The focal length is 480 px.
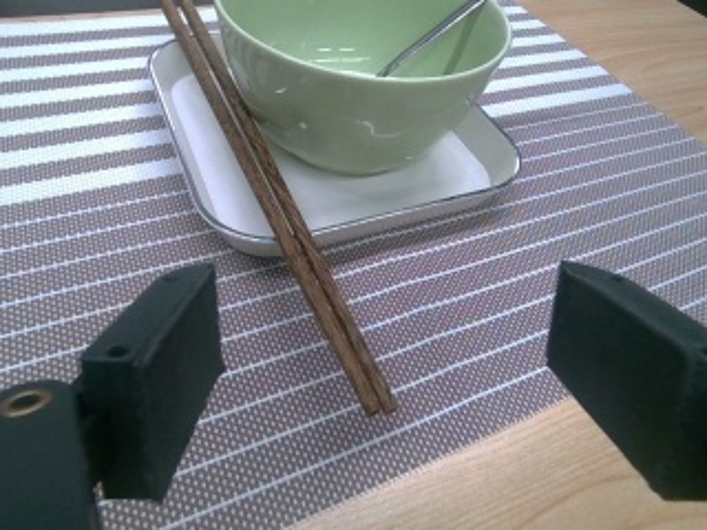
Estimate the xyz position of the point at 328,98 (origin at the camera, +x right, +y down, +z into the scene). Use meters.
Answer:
(-0.009, -0.058, 0.168)

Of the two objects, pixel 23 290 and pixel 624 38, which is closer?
pixel 23 290

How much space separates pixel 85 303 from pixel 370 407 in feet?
0.35

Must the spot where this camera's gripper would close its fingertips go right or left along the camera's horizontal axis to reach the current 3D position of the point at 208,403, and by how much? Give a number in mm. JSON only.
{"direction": "left", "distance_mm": 52}

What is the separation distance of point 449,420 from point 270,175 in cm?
11.1

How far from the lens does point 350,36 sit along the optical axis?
246 mm

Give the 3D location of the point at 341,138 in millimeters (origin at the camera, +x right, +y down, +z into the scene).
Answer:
(-5, -50, 189)

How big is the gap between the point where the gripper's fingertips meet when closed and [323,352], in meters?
0.06

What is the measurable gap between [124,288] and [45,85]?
0.456 ft

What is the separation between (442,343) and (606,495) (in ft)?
0.23

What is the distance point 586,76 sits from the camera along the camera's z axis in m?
0.33

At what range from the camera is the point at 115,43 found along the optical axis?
268 millimetres

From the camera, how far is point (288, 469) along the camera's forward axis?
0.14 m

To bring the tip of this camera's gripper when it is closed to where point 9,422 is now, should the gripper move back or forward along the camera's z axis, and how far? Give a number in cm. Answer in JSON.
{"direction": "back", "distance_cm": 5.8}

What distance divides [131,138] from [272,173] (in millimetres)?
84

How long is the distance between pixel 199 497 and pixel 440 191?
0.532 ft

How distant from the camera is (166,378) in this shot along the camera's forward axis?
7.0 centimetres

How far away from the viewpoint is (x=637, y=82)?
33.5cm

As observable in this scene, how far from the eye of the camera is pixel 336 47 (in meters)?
0.25

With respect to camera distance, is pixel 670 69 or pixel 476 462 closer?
pixel 476 462

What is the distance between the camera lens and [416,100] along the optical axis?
169 millimetres

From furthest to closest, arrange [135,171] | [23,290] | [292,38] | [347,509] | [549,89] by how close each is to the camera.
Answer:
[549,89] > [292,38] > [135,171] > [23,290] > [347,509]

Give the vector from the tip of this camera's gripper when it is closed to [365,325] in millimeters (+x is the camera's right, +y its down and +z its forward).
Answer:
(-1, 15, 65)

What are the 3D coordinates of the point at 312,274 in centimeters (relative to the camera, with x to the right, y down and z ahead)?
(-1.4, 0.3, 16.2)

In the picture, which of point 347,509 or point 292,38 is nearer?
point 347,509

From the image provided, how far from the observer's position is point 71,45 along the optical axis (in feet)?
0.85

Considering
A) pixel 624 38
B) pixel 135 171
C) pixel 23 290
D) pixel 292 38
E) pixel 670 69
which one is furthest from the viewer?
pixel 624 38
